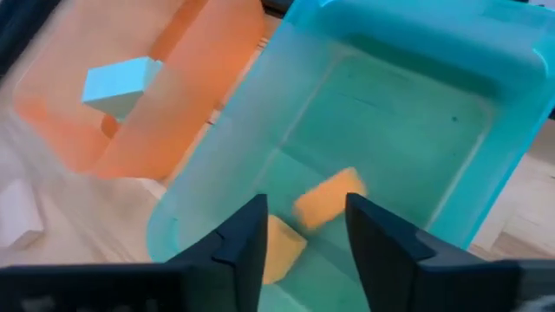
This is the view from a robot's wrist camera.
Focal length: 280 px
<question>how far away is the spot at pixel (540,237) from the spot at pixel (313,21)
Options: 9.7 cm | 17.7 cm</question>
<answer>17.7 cm</answer>
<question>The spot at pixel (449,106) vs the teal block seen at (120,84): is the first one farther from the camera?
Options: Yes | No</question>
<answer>No</answer>
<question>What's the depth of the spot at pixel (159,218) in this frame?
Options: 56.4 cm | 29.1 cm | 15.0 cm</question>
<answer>15.0 cm</answer>
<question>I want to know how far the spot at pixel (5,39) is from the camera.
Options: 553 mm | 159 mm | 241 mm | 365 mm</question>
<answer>365 mm</answer>
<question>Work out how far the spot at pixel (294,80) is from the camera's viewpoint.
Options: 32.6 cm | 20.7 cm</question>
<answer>20.7 cm</answer>
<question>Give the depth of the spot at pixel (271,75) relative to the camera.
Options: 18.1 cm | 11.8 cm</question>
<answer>18.1 cm</answer>
